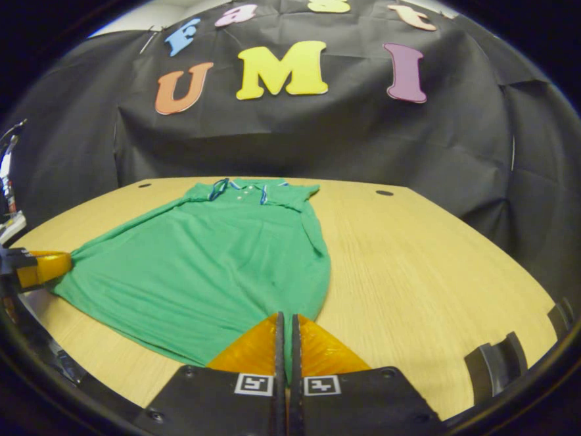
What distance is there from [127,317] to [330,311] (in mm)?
194

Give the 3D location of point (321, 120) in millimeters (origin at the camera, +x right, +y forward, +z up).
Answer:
(107, 651, 386)

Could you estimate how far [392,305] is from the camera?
0.169 metres

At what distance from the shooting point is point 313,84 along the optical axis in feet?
1.976

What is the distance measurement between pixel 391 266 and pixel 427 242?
11.7cm

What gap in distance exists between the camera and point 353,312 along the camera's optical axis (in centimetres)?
16.6

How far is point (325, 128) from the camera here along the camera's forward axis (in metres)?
0.664

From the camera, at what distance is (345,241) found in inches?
11.57

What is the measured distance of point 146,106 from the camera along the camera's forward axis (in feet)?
2.327

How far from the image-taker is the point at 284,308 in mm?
167

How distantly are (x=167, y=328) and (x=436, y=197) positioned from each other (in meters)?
0.816

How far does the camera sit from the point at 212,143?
0.761m

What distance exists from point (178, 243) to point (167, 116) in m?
0.834

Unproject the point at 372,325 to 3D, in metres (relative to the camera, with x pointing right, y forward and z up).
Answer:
(0.071, 0.149, -0.103)

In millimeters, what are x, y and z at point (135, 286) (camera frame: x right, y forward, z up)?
(-170, 173, -82)

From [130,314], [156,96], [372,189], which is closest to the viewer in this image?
[130,314]

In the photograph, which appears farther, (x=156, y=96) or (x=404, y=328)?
(x=156, y=96)

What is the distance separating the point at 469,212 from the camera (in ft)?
1.776

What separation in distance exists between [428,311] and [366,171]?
0.629m

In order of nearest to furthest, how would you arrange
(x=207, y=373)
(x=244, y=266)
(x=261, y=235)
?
(x=207, y=373)
(x=244, y=266)
(x=261, y=235)

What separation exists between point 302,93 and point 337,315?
2.491 feet

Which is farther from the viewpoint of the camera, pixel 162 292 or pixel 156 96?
pixel 156 96

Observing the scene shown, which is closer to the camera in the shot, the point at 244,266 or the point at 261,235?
the point at 244,266
